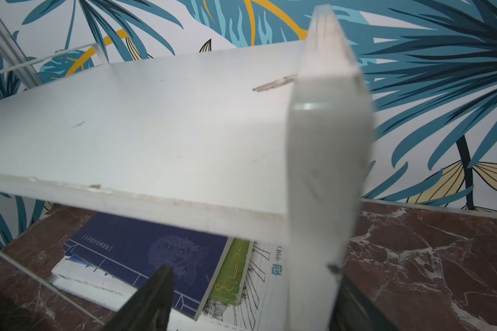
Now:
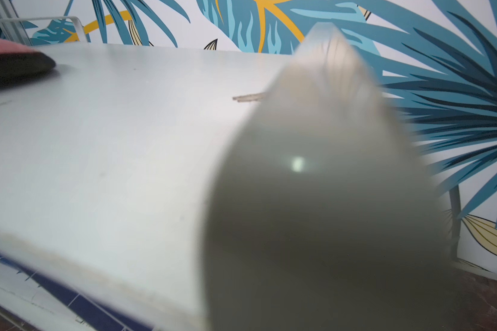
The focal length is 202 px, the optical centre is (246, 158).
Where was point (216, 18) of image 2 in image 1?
[207, 19]
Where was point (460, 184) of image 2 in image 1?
[466, 134]
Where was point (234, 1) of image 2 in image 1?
[221, 0]
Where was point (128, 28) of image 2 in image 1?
[126, 45]
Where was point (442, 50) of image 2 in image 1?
[429, 7]
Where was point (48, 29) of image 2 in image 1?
[53, 60]
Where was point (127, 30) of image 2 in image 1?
[126, 47]
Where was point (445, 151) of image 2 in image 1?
[446, 104]
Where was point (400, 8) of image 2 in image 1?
out of view
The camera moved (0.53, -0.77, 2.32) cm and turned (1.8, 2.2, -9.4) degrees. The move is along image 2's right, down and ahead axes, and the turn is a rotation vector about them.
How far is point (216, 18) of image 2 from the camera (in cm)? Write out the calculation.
In image 1: (207, 19)
Lens distortion: small, but non-square pixels can throw off triangulation
Depth by eye ≈ 36.5 cm
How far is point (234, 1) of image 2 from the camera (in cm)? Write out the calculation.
In image 1: (221, 0)
Lens distortion: small, but non-square pixels can throw off triangulation
Depth by eye ≈ 34.3 cm
